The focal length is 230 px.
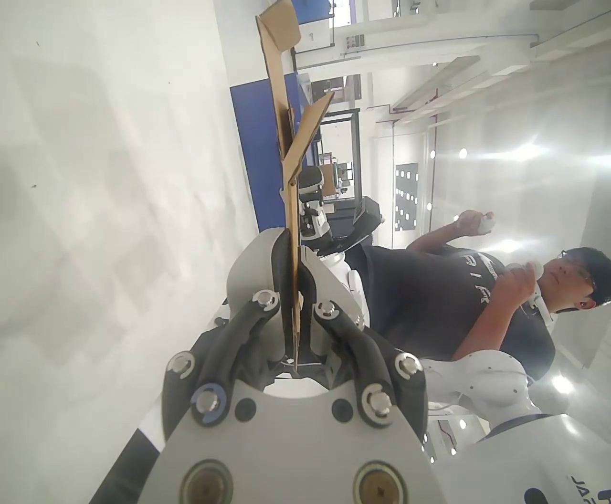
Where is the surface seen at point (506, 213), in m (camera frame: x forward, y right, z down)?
(5.126, 4.942, -0.906)

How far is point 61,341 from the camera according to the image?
0.158 meters

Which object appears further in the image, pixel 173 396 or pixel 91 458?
pixel 91 458

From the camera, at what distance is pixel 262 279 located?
0.332 ft

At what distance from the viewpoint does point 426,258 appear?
77.5cm

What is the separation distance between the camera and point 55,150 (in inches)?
6.42

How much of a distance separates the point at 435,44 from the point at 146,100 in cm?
667.4

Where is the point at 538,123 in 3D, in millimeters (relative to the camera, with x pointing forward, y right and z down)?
(4182, 4933, -2616)

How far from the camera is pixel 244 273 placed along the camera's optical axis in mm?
103

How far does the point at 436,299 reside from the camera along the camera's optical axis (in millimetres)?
694

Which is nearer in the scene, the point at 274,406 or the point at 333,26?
the point at 274,406

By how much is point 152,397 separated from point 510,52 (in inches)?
284.93

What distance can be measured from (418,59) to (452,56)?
2.277 feet

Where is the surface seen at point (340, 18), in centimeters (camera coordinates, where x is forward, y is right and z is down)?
(468.9, 95.6, -513.6)

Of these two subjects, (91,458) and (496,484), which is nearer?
(91,458)

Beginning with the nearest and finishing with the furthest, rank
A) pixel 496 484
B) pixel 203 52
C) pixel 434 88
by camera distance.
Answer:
pixel 496 484, pixel 203 52, pixel 434 88

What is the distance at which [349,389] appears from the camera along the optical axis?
0.217 ft

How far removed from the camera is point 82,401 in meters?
0.167

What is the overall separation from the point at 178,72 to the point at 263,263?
0.382m

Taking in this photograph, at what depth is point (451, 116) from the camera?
613.8 centimetres

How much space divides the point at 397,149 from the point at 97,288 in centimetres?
801.4

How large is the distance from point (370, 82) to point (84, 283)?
25.661 feet

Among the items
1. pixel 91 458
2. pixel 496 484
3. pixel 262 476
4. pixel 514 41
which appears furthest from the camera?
pixel 514 41
